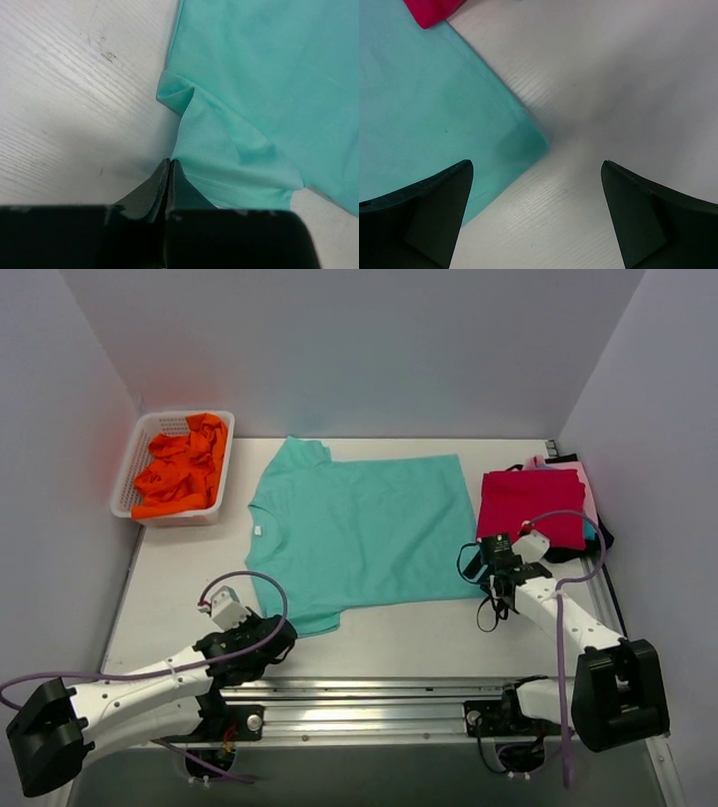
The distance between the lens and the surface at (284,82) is 22 cm.
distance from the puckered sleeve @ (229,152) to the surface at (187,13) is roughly 12 cm
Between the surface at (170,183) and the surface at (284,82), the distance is 18 cm.
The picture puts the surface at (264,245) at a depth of 3 cm.
